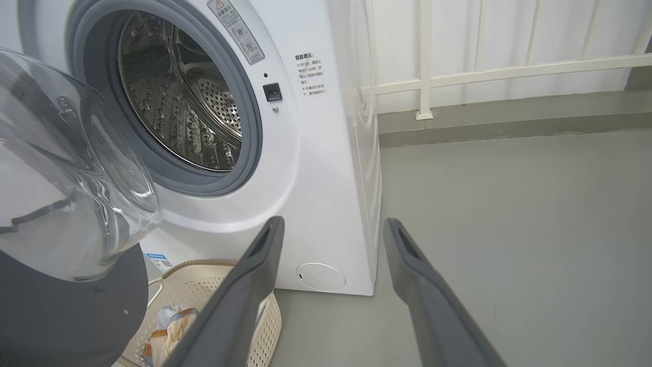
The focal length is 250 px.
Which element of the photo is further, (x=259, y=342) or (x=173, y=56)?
(x=173, y=56)

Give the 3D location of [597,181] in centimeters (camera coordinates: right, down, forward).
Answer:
(79.1, -0.8, 68.6)

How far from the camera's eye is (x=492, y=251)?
0.577 metres

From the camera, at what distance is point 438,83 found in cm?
97.8

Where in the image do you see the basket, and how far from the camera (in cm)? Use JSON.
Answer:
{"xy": [204, 285], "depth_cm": 58.4}

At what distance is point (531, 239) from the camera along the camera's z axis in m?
0.578

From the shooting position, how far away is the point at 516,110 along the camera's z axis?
0.991m

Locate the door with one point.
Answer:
(61,316)

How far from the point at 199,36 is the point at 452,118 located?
3.314ft

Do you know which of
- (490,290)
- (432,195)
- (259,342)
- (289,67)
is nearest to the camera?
(289,67)

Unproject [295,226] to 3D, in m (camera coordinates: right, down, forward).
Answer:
(-0.050, 0.073, 0.436)

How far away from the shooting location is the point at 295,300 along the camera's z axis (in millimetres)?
574

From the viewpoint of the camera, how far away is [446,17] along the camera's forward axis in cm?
87.8

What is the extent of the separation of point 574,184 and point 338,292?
75.9 centimetres

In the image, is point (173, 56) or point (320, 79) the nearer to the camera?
point (320, 79)

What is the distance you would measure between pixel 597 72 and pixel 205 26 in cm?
136.3

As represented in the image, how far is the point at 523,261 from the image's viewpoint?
0.536 m

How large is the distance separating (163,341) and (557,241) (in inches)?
34.47

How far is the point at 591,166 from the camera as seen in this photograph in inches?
29.45
